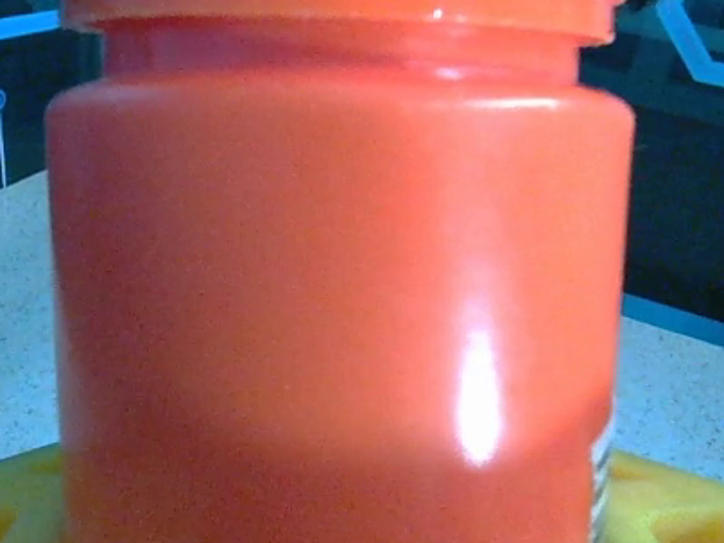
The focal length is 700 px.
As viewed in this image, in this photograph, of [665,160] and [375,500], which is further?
[665,160]

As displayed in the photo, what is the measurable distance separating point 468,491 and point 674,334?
0.622 metres

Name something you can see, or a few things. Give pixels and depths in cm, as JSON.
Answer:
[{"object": "pill bottle", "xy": [336, 328], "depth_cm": 4.7}]

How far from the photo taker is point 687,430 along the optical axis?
0.502 m

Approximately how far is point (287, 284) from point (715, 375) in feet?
1.977

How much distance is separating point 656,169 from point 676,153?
2.1cm

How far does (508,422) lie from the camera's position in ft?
0.169

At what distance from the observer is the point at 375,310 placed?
4.7cm

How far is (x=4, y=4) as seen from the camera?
561 millimetres

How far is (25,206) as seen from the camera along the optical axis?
0.610 meters

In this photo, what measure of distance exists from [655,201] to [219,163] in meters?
0.652

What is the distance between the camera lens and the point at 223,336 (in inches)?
1.88

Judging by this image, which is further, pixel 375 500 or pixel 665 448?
pixel 665 448

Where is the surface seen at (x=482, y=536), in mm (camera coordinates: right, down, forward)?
(9, 19, 53)

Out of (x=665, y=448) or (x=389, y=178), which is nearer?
(x=389, y=178)

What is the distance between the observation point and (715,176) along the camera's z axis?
61.1 cm

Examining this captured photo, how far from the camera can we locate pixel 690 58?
57.6 centimetres

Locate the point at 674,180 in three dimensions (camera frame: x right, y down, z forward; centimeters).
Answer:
(27.4, -8.1, 62.3)
